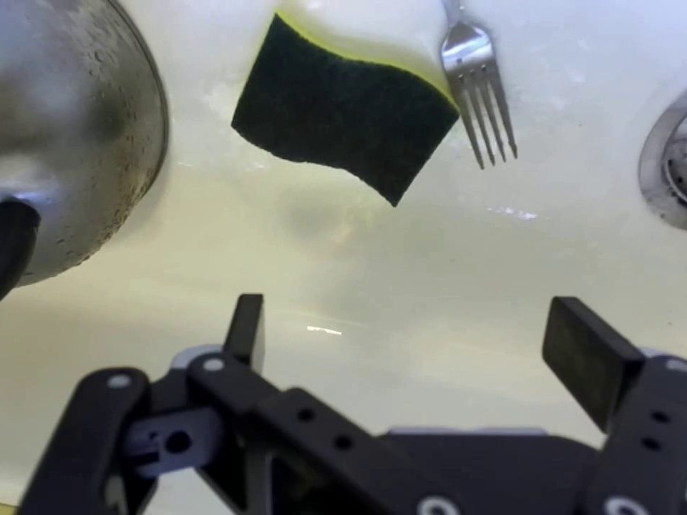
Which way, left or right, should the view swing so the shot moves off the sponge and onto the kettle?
left
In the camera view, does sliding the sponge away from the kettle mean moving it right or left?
right
